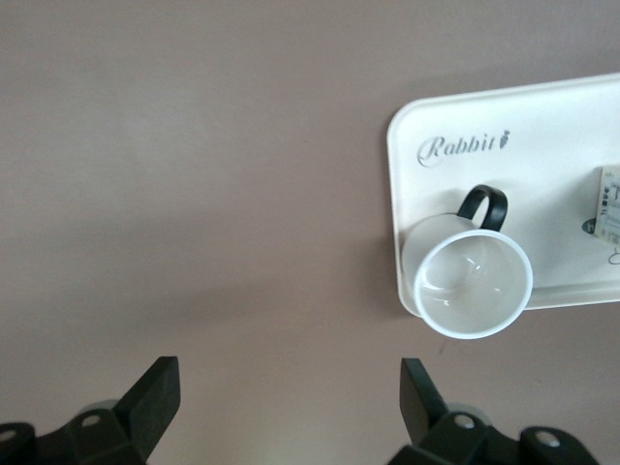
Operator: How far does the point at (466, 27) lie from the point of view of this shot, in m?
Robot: 0.334
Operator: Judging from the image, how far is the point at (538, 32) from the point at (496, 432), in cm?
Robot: 36.0
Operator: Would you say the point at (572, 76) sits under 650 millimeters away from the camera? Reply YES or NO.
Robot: YES.
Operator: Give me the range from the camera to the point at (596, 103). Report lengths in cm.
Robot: 34.3
